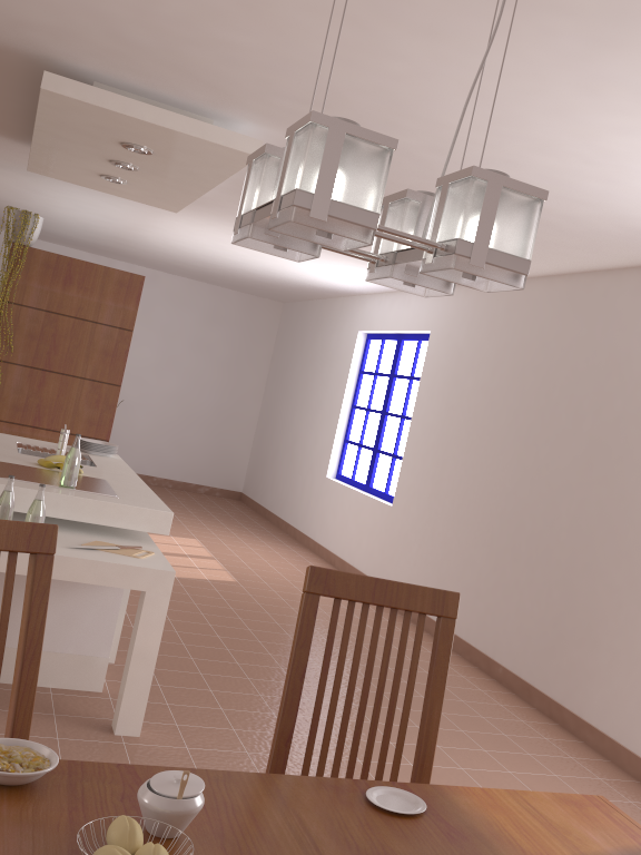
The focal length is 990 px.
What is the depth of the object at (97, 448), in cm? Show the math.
Opposite edges: (81, 448), (118, 450)
Real size ~ 22.4 cm
Apparent size = sqrt((118 - 81)**2 + (450 - 448)**2) = 37 px
Distance = focal length * real size / apparent size = 990 * 22.4 / 37 = 599.4 cm
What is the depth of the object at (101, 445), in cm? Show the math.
Opposite edges: (80, 443), (117, 450)
Real size ~ 23.0 cm
Apparent size = sqrt((117 - 80)**2 + (450 - 443)**2) = 38 px
Distance = focal length * real size / apparent size = 990 * 23.0 / 38 = 599.2 cm
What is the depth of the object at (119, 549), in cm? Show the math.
Opposite edges: (78, 545), (152, 555)
Real size ~ 29.5 cm
Apparent size = sqrt((152 - 78)**2 + (555 - 545)**2) = 75 px
Distance = focal length * real size / apparent size = 990 * 29.5 / 75 = 389.4 cm
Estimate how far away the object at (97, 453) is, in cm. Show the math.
Opposite edges: (82, 452), (118, 449)
Real size ~ 22.0 cm
Apparent size = sqrt((118 - 82)**2 + (452 - 449)**2) = 36 px
Distance = focal length * real size / apparent size = 990 * 22.0 / 36 = 605.0 cm
